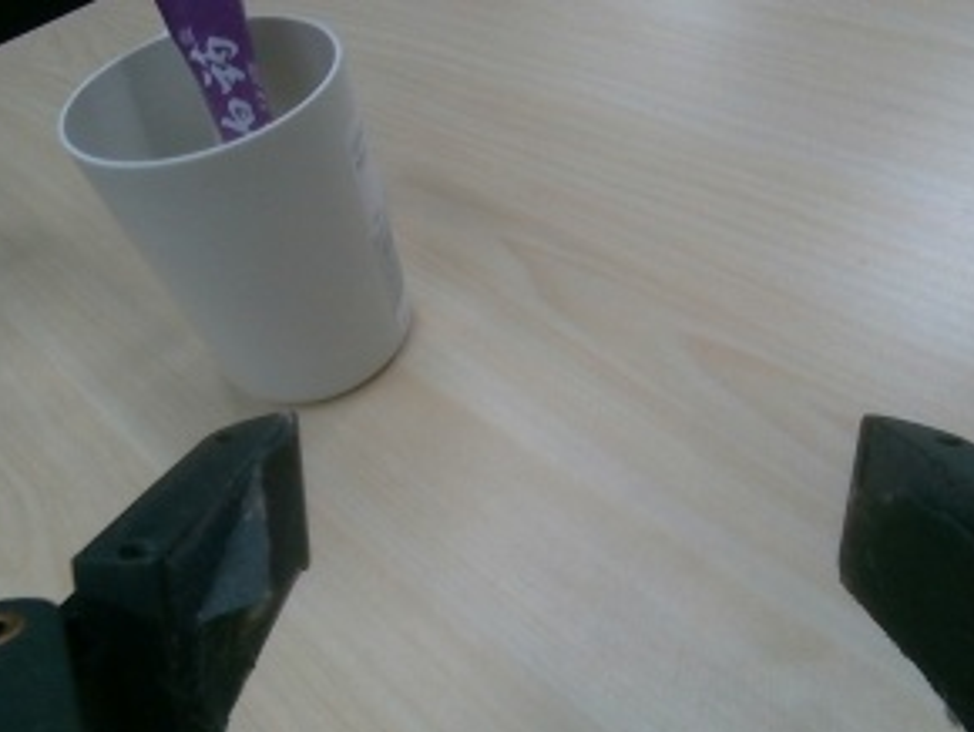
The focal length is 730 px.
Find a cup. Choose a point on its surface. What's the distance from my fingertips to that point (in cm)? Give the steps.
Where the fingertips would meet: at (563, 445), depth ~ 11.2 cm
Cup: at (250, 236), depth ~ 18.9 cm
Ahead = object depth - fingertip depth = 18.9 - 11.2 = 7.7 cm
Right of the fingertips ~ -7.5 cm
Down from the fingertips ~ -4.9 cm
Total distance = sqrt(ahead**2 + right**2 + down**2) = sqrt(7.7**2 + (-7.5)**2 + (-4.9)**2) = 11.8 cm
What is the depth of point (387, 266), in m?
0.231
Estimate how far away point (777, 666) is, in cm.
17.3
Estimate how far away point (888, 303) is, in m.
0.240
